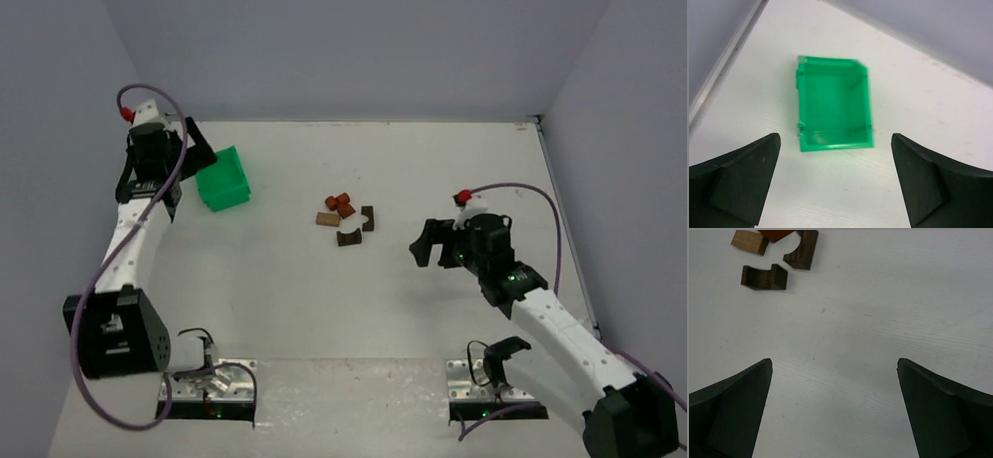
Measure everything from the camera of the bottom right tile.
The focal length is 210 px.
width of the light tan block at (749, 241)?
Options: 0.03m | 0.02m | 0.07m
0.03m
